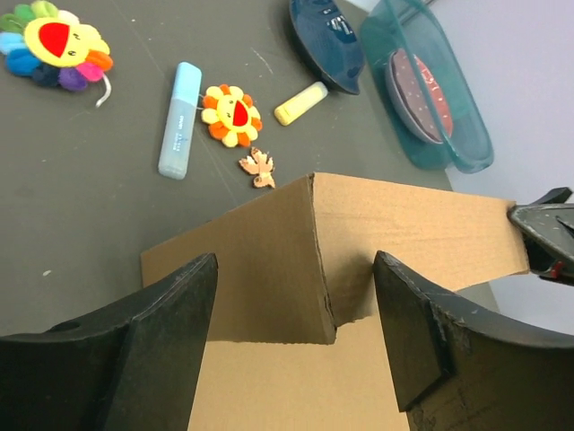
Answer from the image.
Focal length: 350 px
Query: Would the yellow marker near (x=301, y=102) remain out ahead of the end effector after it moves 20 cm forward?
Result: Yes.
Query: how much distance between gripper fingers and the plain brown cardboard die-cut box near (x=296, y=250)
Result: Looks like 1.3 cm.
Query: Exercise: find the lateral displacement from the fingertips to the yellow marker near (x=301, y=102).
Result: 0.9 cm to the right, more or less.
